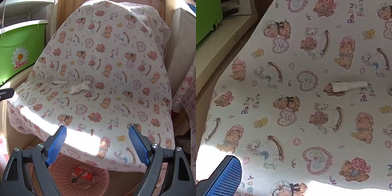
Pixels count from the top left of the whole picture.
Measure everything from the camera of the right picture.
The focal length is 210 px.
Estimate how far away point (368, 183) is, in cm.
20.6
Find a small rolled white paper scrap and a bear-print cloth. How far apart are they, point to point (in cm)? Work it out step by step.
Small rolled white paper scrap: pixel (347, 86), depth ≈ 30.6 cm
Bear-print cloth: pixel (359, 33), depth ≈ 30.1 cm
Difference across the image ≈ 8.2 cm
Depth difference = 30.6 - 30.1 = 0.5 cm
Straight-line distance = sqrt(difference across the image^2 + depth difference^2) = sqrt(8.2^2 + 0.5^2) = 8.2 cm
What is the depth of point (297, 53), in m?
0.310
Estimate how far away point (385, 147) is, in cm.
23.9
